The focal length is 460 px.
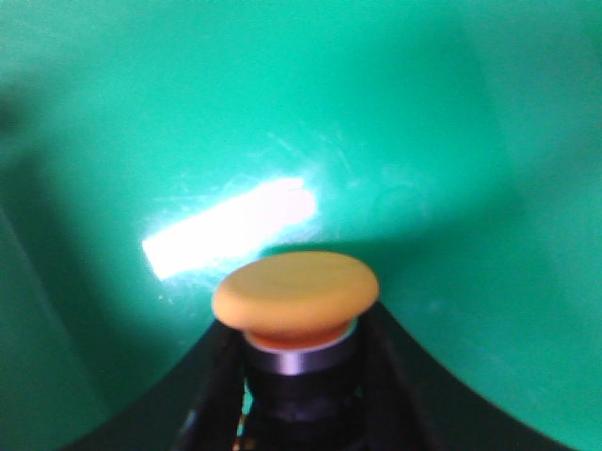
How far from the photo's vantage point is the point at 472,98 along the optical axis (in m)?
0.128

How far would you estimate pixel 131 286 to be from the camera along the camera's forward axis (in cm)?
14.2

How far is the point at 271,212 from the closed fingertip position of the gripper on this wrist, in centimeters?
4.0

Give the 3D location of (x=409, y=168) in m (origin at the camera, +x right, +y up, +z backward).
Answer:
(0.032, 0.013, -0.132)

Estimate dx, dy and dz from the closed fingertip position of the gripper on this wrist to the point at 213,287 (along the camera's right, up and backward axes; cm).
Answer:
(-2.8, 1.0, -2.4)

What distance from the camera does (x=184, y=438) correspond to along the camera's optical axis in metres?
0.063

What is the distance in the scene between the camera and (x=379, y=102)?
0.430 ft

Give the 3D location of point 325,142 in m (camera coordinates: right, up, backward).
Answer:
(0.008, 0.021, -0.134)

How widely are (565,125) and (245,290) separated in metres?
0.097

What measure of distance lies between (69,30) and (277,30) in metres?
0.062

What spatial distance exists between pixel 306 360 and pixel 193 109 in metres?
0.082

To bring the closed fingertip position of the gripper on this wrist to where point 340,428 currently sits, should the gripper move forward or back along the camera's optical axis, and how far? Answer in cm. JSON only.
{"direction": "back", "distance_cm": 2.3}

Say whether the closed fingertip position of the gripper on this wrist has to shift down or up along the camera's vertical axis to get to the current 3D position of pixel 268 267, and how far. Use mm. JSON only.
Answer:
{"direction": "up", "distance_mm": 19}

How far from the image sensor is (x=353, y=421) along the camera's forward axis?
9.6 centimetres

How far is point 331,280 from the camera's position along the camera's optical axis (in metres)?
0.103

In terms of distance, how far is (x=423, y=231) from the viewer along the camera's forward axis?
133 millimetres

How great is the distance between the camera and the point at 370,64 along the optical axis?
0.131 meters

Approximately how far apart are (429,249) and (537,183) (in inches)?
1.36

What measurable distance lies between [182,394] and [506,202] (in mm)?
100

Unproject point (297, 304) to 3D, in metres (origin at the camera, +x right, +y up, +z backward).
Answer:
(0.000, -0.018, -0.093)

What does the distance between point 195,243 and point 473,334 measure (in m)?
0.086

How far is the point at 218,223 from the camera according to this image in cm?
13.9
